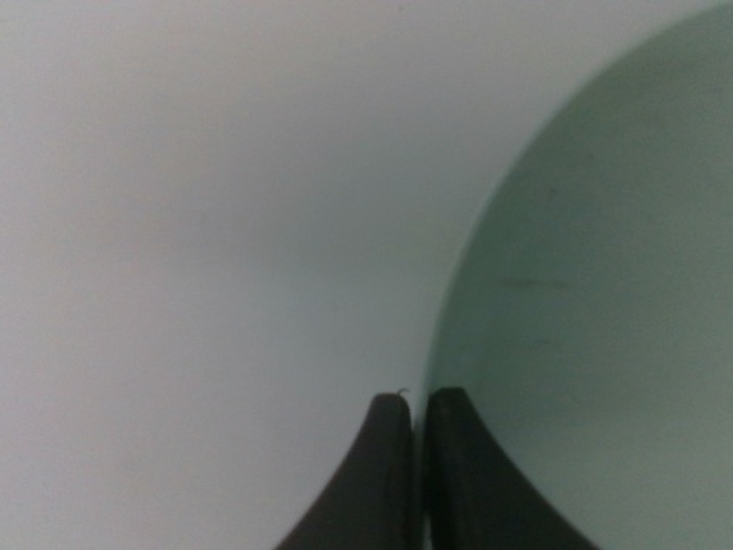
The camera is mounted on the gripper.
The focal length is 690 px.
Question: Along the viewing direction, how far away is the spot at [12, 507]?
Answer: 14.1 cm

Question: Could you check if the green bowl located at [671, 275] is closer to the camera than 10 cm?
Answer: no

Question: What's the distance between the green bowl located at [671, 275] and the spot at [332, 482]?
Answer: 9.0 cm

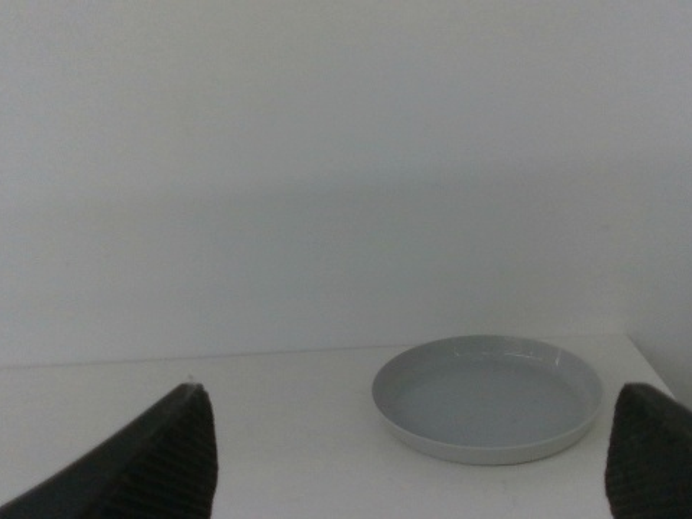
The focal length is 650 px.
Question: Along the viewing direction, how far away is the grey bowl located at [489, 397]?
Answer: 55.9 cm

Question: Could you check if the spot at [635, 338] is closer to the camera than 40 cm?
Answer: no

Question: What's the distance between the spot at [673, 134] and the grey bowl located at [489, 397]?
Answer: 29.2 cm

